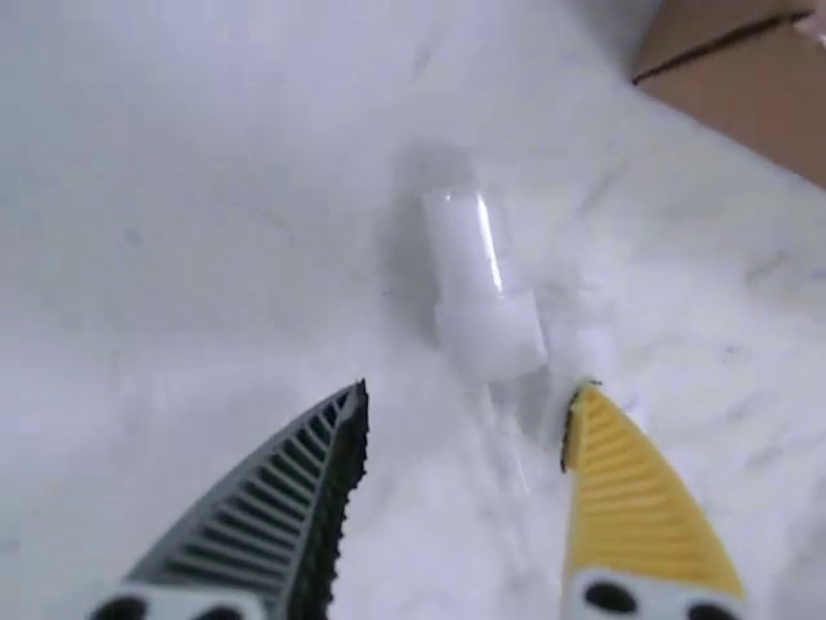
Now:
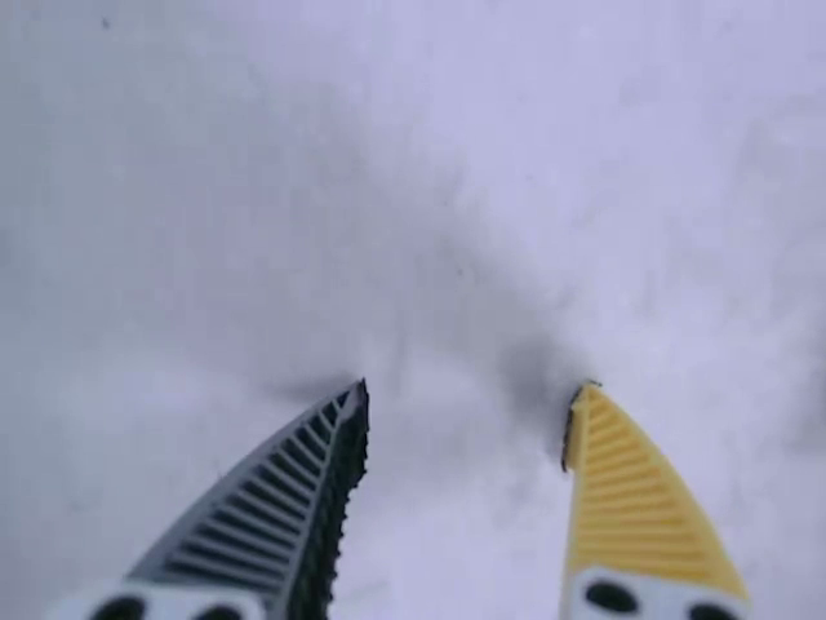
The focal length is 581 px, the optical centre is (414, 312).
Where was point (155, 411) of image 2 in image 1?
out of view
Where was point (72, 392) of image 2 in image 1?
out of view
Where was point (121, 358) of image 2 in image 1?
out of view
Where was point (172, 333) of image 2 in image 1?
out of view
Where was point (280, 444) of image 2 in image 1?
on the gripper
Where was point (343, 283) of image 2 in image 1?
out of view
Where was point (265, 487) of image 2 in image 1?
on the gripper
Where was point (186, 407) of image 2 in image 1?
out of view
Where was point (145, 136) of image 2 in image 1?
out of view
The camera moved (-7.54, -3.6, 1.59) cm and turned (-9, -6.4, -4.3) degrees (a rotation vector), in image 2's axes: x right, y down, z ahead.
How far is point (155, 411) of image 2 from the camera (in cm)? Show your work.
In image 1: out of view, so can't triangulate
Estimated depth ≈ 12.7 cm
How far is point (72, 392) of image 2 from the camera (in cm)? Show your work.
In image 1: out of view, so can't triangulate
Estimated depth ≈ 12.5 cm
